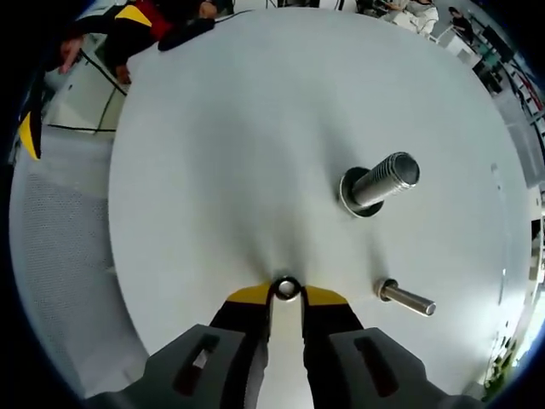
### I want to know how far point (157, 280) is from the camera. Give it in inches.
5 in

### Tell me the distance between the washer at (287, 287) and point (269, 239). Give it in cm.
4 cm

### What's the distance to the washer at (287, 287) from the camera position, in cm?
12 cm

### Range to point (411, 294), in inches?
3 in

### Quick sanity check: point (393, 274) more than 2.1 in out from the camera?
yes

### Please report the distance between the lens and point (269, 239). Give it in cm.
13 cm

